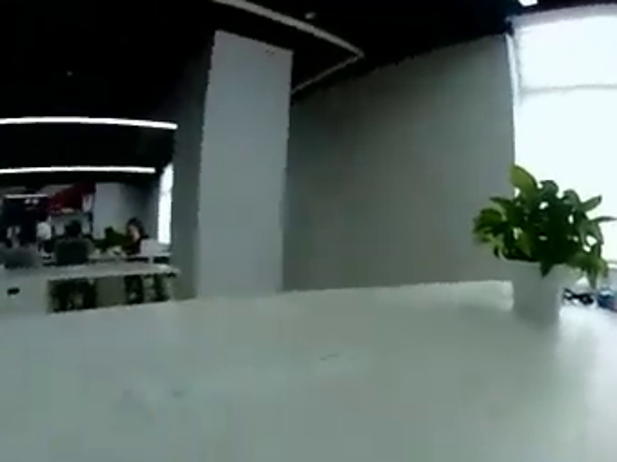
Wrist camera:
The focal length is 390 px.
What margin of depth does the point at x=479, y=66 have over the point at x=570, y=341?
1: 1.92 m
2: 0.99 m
1
